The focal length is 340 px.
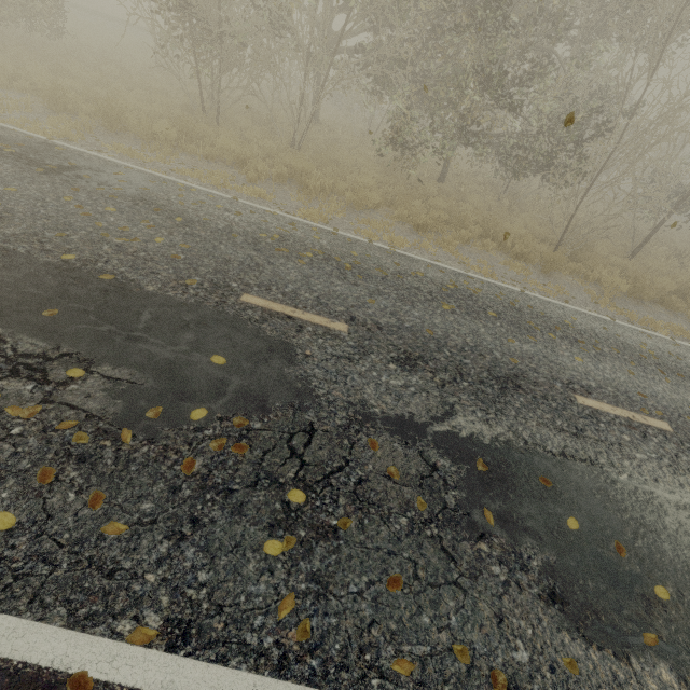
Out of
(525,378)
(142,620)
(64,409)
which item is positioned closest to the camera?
(142,620)

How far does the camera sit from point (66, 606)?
6.90ft

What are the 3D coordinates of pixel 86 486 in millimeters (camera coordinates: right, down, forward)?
(-1928, 1059, 2576)

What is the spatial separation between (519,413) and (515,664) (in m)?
2.61

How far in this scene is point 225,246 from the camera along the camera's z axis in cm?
566

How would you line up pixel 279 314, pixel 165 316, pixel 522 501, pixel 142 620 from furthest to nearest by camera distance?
pixel 279 314
pixel 165 316
pixel 522 501
pixel 142 620

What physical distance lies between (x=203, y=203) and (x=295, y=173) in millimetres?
3944

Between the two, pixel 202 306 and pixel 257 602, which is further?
pixel 202 306

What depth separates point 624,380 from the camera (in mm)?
5816

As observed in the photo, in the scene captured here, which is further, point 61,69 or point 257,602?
point 61,69

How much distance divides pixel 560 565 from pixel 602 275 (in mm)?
10180

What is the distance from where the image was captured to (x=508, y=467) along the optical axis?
373cm

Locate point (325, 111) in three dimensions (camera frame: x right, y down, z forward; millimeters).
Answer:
(-1202, -14070, 20797)

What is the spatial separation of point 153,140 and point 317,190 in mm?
4269

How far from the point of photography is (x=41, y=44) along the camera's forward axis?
1343cm

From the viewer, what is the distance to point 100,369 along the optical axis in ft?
10.9

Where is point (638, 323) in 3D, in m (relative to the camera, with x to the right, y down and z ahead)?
(7.34, -0.53, 8.62)

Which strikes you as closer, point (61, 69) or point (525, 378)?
point (525, 378)

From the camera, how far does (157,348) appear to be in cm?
367

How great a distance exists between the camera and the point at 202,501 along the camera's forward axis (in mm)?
2705

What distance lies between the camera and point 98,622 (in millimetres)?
2090

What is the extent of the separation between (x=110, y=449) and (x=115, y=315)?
5.60ft
